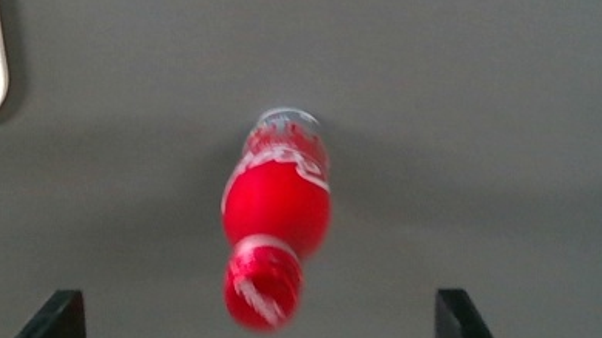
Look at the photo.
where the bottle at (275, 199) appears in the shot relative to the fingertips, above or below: above
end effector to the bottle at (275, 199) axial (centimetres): 9.4
